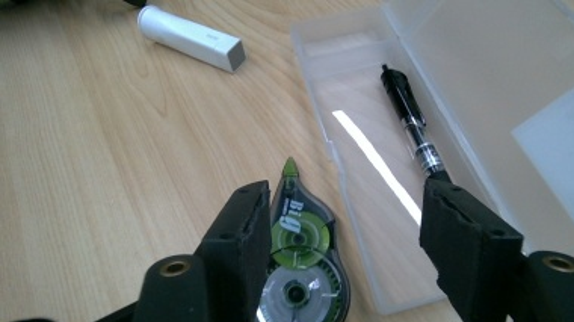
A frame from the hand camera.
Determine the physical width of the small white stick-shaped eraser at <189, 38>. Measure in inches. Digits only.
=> 1
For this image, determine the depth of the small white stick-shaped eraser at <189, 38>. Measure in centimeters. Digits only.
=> 24
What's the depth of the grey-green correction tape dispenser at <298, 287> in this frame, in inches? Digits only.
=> 6
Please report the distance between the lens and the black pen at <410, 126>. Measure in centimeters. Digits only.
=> 20
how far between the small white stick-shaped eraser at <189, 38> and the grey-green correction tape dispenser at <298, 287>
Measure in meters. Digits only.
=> 0.20
